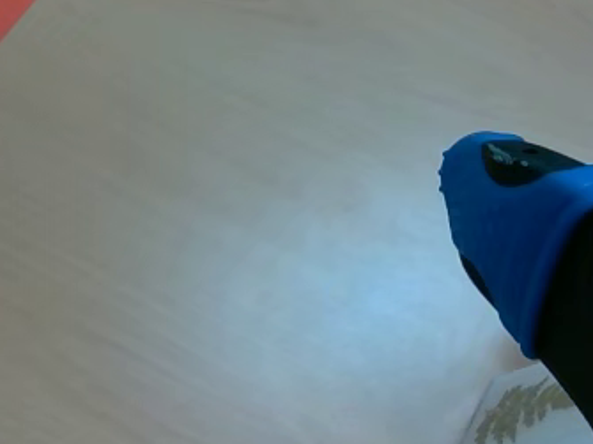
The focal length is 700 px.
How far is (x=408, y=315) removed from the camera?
14.08 inches

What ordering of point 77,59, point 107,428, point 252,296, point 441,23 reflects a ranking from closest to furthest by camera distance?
point 107,428
point 252,296
point 77,59
point 441,23

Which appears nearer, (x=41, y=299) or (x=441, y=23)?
(x=41, y=299)

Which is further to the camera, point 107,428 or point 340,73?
point 340,73

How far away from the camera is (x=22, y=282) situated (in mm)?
321

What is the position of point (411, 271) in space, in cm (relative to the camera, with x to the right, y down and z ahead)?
(5.8, 2.5, 36.8)

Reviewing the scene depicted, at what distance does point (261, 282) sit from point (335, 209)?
5.8 cm

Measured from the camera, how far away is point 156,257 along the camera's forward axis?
0.341 meters

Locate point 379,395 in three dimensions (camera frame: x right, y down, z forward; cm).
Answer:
(3.8, 8.0, 33.9)

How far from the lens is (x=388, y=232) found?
14.72 inches

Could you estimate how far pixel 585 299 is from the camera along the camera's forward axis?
90 mm

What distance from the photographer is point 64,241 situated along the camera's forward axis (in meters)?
0.333

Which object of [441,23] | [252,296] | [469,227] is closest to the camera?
[469,227]

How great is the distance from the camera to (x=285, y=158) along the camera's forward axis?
0.379 metres

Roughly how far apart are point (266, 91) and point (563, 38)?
0.208 m

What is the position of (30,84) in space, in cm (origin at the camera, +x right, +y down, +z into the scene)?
(-14.6, -7.5, 36.3)

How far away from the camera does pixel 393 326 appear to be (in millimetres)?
354

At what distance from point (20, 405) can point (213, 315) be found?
9.4cm

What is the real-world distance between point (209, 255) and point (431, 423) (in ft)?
0.425

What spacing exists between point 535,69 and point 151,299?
0.280 m

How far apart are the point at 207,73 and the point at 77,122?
80 millimetres

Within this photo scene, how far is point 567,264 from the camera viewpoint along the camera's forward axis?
0.307ft

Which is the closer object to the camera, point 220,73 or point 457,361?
point 457,361
